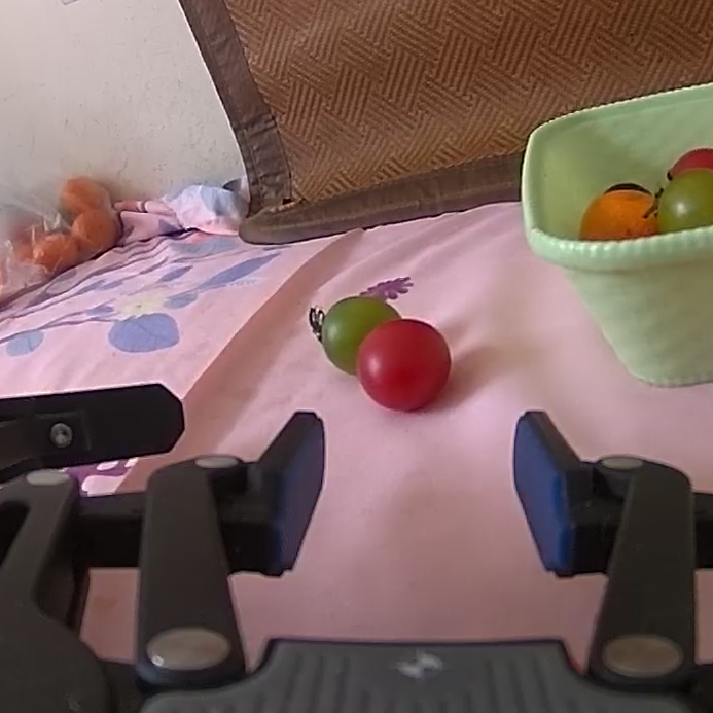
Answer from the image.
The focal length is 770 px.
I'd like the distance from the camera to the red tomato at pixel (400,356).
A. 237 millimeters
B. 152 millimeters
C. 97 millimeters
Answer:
A
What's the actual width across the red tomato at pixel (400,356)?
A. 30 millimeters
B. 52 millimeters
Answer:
A
